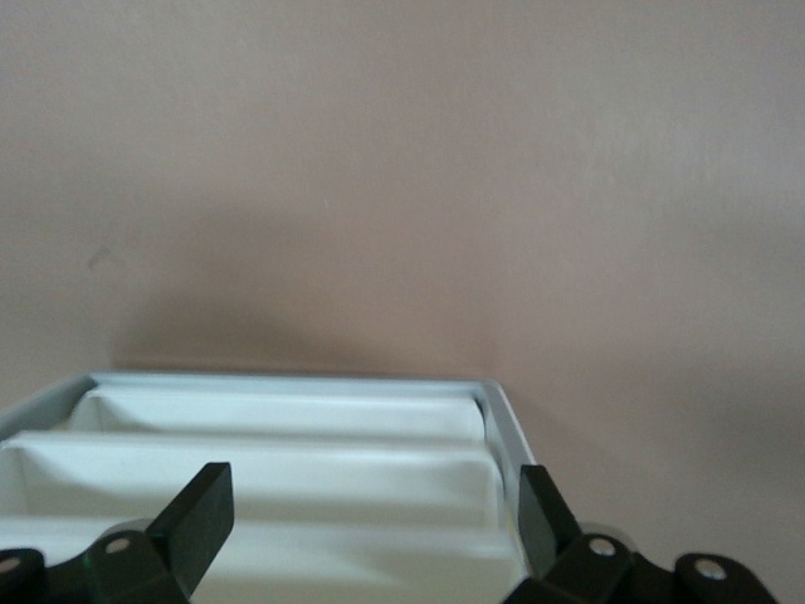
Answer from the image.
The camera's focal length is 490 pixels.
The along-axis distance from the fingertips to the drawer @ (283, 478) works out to 0.084 m.
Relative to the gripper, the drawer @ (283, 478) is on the left.
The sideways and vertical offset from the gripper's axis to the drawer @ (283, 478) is 0.053 m to the left and 0.034 m down.
